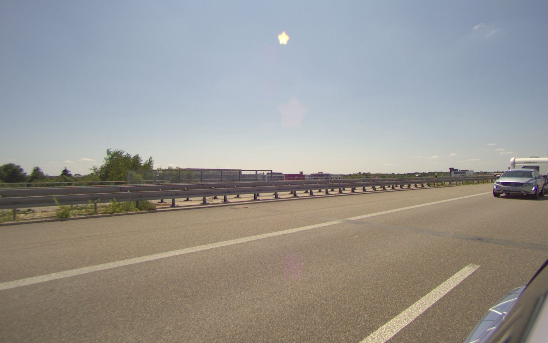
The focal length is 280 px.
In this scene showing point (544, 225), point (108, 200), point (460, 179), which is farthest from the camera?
point (460, 179)

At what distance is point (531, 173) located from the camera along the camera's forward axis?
16.8 m

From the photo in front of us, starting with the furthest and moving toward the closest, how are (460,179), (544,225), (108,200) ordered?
(460,179) > (108,200) > (544,225)

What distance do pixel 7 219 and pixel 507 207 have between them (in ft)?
55.3

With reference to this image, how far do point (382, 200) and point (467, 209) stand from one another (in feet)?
12.4

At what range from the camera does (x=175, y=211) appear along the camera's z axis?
9835 mm

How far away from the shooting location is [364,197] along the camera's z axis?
14.9 meters

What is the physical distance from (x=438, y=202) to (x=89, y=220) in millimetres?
13371

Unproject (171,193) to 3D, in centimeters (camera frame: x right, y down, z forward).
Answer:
(-381, 94, 1089)

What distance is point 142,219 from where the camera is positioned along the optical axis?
827cm

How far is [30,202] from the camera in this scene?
8.25 meters

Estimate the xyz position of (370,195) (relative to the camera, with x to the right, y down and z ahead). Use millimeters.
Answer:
(5553, 1471, 15634)

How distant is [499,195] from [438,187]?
21.1 ft

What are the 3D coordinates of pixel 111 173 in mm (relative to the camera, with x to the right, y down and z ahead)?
(-34844, 1180, 62194)

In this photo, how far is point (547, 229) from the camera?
22.7 ft

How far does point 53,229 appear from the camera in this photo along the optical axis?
6940 mm

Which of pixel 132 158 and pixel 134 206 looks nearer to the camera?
pixel 134 206

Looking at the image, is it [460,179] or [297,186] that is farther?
[460,179]

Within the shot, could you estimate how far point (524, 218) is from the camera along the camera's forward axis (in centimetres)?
866

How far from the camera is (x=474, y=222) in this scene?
783 cm

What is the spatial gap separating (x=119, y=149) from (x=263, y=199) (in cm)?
7752

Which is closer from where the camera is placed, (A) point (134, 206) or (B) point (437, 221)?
(B) point (437, 221)

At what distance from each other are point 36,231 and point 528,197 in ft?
69.2
